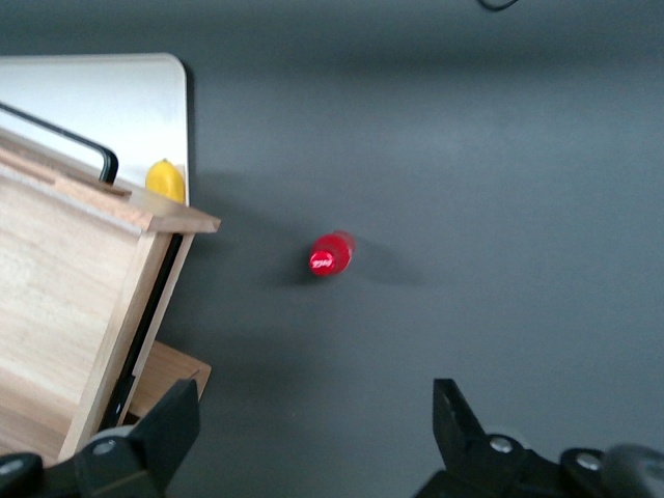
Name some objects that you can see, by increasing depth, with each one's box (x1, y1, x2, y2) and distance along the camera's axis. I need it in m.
wooden drawer cabinet: [0, 132, 220, 464], 0.427 m
red bottle: [309, 230, 356, 276], 0.444 m
yellow lemon: [145, 159, 186, 203], 0.587 m
white tray: [0, 54, 189, 203], 0.623 m

